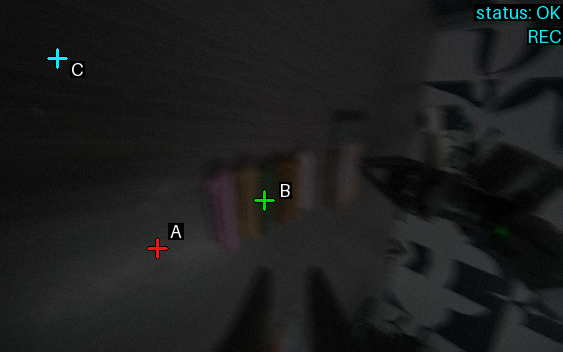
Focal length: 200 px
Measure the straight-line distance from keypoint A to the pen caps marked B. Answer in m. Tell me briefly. Around 0.079 meters, point to point.
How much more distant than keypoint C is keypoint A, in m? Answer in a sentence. Keypoint A is farther by 0.042 meters.
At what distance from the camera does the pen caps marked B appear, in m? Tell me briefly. Maybe 0.167 meters.
